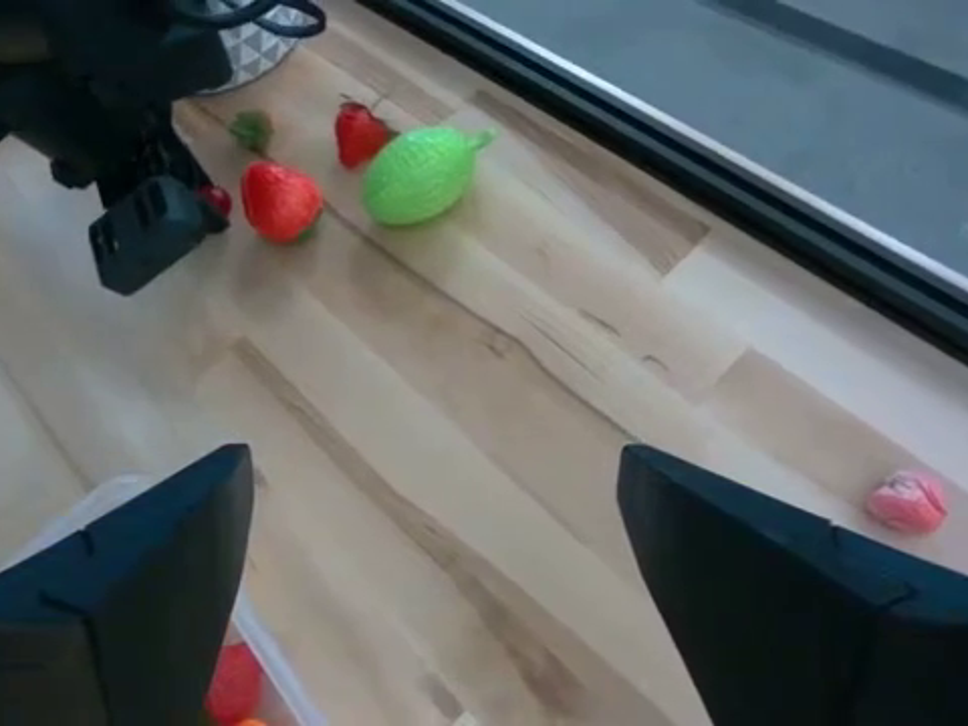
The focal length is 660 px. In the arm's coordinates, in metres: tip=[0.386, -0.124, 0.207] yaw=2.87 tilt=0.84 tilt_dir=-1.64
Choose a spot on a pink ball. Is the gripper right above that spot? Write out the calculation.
Pink ball: at (908, 503)
Where the gripper would land: (520, 606)
Offset right in the picture ≈ 0.161 m
Offset up in the picture ≈ 0.034 m
Picture right, in the arm's axes = (cos(yaw), sin(yaw)) = (cos(2.87), sin(2.87)) = (-0.963, 0.268)
Picture up, in the arm's axes = (-sin(yaw), cos(yaw)) = (-0.268, -0.963)
Move = offset right * picture right + offset up * picture up = 0.161 * (-0.963, 0.268) + 0.034 * (-0.268, -0.963) = (-0.164, 0.010) m
Goal = tip + move = (0.386, -0.124) + (-0.164, 0.010) = (0.222, -0.114) m
Length of the move = sqrt((-0.164)^2 + 0.010^2) = 0.164 m
Lined up (within 0.02 m)? 0.164 >= 0.02, so no
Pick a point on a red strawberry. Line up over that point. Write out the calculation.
Red strawberry: at (281, 192)
Where the gripper would land: (520, 606)
Offset right in the picture ≈ -0.113 m
Offset up in the picture ≈ 0.219 m
Picture right, in the arm's axes = (cos(yaw), sin(yaw)) = (cos(2.87), sin(2.87)) = (-0.963, 0.268)
Picture up, in the arm's axes = (-sin(yaw), cos(yaw)) = (-0.268, -0.963)
Move = offset right * picture right + offset up * picture up = -0.113 * (-0.963, 0.268) + 0.219 * (-0.268, -0.963) = (0.050, -0.241) m
Goal = tip + move = (0.386, -0.124) + (0.050, -0.241) = (0.436, -0.365) m
Length of the move = sqrt(0.050^2 + (-0.241)^2) = 0.246 m
Already lined up (within 0.02 m)? 0.246 >= 0.02, so no
